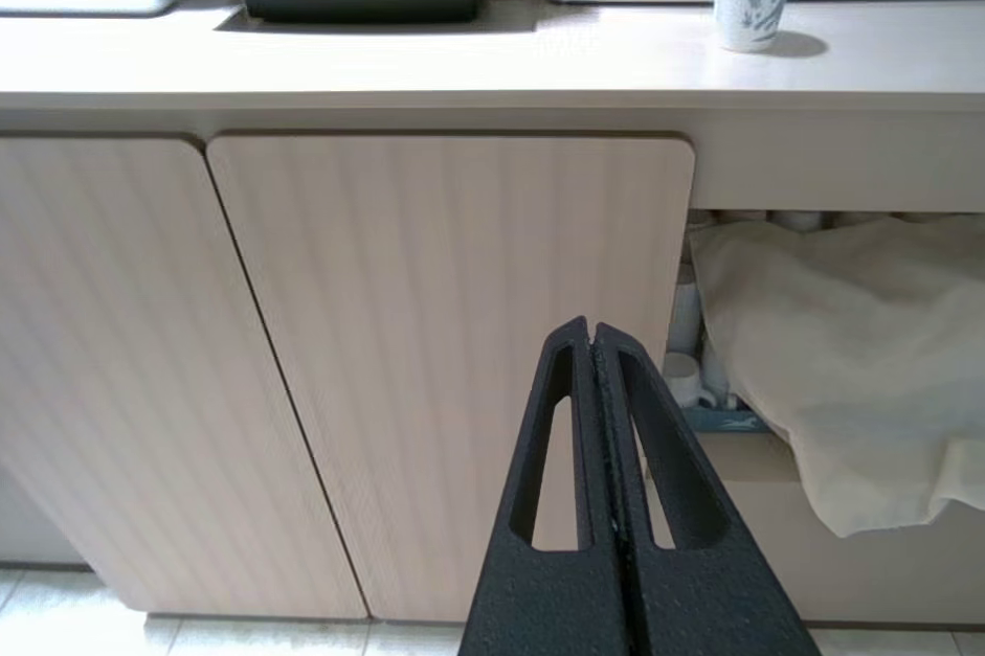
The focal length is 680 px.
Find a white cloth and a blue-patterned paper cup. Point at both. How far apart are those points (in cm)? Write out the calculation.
White cloth: at (962, 351), depth ≈ 82.4 cm
Blue-patterned paper cup: at (747, 31), depth ≈ 57.2 cm
Difference across the image ≈ 43.0 cm
Depth difference = 82.4 - 57.2 = 25.2 cm
Distance = √(difference across the image² + depth difference²) = √(43.0² + 25.2²) = 49.8 cm
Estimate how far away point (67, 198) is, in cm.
60.4
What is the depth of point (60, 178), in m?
0.591
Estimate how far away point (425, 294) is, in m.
0.660
